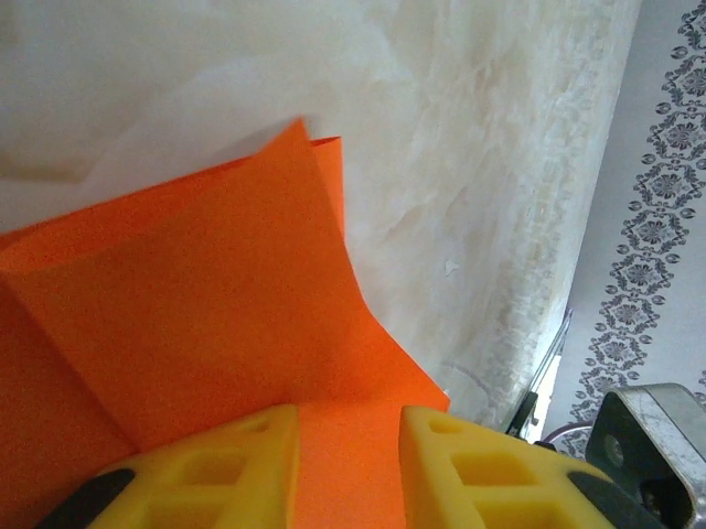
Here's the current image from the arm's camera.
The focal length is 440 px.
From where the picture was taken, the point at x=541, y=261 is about 32.9 centimetres away.
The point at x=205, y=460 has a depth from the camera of 7.2 centimetres.
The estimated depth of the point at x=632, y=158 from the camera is 54.0 centimetres.
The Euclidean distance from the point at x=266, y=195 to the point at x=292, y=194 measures 0.6 centimetres.
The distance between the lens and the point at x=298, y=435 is 9.1 centimetres.
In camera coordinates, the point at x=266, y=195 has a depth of 7.5 centimetres.
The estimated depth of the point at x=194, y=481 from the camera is 7.1 centimetres.
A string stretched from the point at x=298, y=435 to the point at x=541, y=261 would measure 28.9 centimetres.
